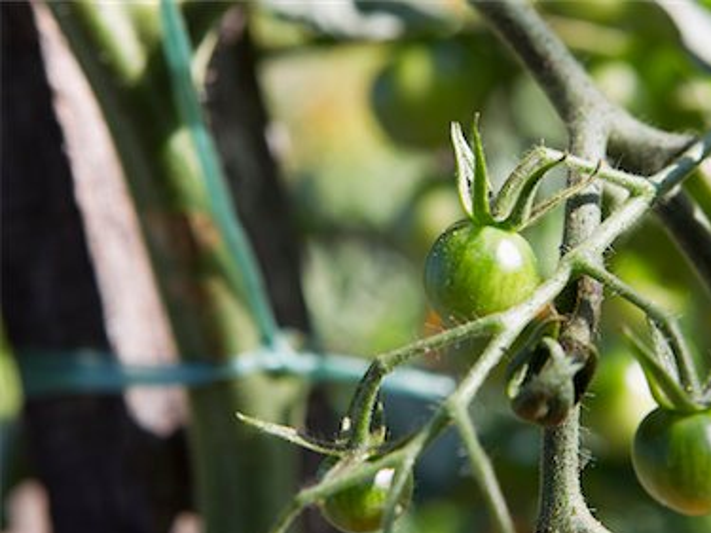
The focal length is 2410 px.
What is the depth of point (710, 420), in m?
0.39
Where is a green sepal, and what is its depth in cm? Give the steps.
Position in the image: (480, 181)
Edges: (474, 114), (484, 224)
Size in pixels = √((484 - 474)² + (224 - 114)²) = 110 px
Actual size ≈ 1.8 cm
Distance = focal length · actual size / size in pixels = 2410 · 1.8 / 110 = 39.4 cm
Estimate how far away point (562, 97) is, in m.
0.45
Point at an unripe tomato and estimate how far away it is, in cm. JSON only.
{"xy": [691, 459], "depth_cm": 38.5}
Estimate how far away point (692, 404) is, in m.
0.39
